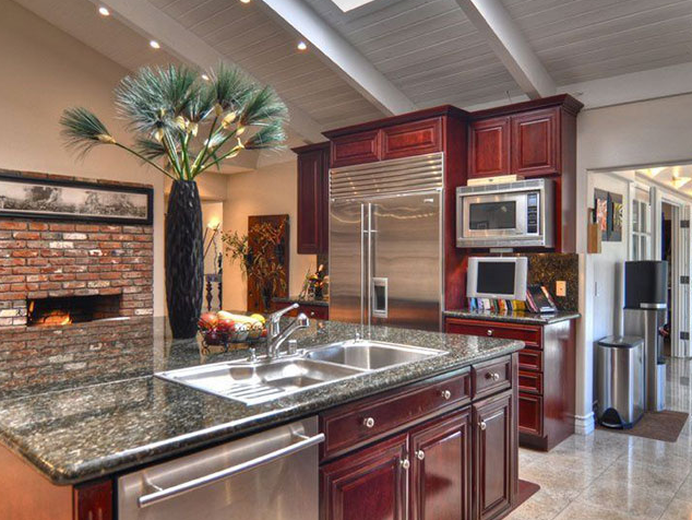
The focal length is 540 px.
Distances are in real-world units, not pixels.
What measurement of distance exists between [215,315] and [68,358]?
2.09 feet

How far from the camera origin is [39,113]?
203 inches

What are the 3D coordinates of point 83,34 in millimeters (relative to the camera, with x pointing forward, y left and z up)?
(5362, 2685, 2303)

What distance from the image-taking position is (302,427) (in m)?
1.50

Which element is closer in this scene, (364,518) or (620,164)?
(364,518)

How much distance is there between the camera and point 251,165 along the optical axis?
23.6 feet

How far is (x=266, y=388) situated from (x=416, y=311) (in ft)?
8.59

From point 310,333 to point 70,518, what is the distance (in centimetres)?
173

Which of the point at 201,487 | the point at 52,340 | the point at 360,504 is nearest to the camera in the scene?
the point at 201,487

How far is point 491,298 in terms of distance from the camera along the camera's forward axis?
167 inches

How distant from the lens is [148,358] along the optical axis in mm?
2035

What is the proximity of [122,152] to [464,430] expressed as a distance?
16.4 feet

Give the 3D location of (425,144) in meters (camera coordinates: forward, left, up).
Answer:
(4.41, -0.64, 0.94)

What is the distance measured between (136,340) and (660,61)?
154 inches

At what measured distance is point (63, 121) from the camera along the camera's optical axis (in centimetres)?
228

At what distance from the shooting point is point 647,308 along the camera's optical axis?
4.92 meters

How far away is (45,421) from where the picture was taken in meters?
1.26

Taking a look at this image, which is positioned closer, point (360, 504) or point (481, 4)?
point (360, 504)

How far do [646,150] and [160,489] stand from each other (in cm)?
403

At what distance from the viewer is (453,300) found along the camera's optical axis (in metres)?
4.38

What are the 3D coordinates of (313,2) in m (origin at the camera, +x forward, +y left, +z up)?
(4.13, 0.25, 1.98)

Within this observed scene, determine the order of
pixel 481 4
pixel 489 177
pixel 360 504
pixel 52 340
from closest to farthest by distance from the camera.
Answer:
pixel 360 504
pixel 52 340
pixel 481 4
pixel 489 177

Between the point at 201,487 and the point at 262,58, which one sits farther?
the point at 262,58
